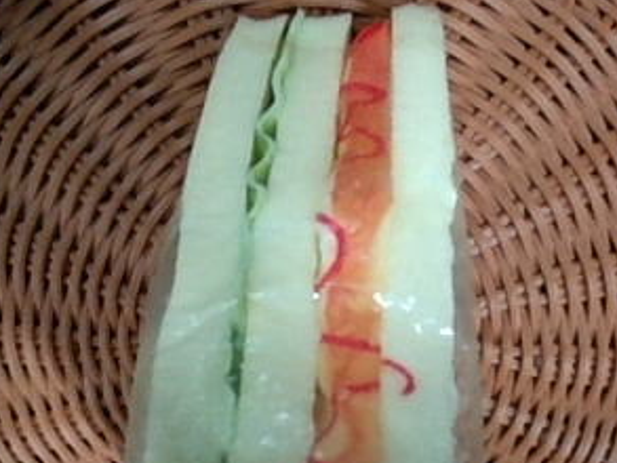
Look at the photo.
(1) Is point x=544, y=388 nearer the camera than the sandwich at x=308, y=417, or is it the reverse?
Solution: The sandwich at x=308, y=417.
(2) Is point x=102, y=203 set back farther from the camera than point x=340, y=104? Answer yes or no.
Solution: Yes.
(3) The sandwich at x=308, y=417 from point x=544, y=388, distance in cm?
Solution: 10.5 cm.
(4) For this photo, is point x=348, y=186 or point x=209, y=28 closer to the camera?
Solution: Point x=348, y=186.
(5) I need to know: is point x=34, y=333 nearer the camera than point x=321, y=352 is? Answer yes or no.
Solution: No.
